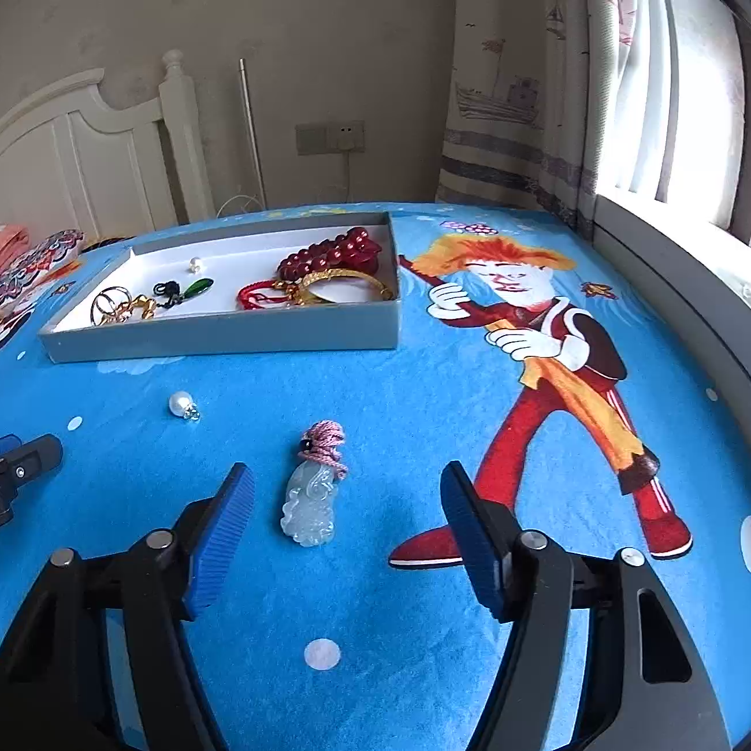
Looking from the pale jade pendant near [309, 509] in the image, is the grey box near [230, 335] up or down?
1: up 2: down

1

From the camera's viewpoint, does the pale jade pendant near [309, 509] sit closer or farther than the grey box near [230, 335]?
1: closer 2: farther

1

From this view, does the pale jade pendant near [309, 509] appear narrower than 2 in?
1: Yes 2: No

1

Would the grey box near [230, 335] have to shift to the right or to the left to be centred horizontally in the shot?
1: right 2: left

1

